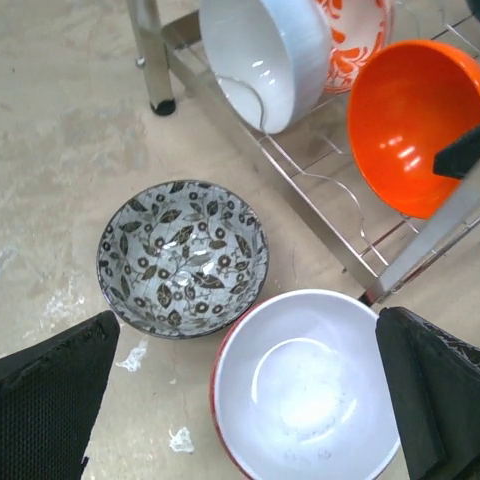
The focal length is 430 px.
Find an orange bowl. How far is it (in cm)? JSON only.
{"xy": [425, 94], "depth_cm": 27.9}
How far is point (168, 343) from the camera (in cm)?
32.8
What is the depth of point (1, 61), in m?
0.41
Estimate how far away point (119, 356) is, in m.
0.32
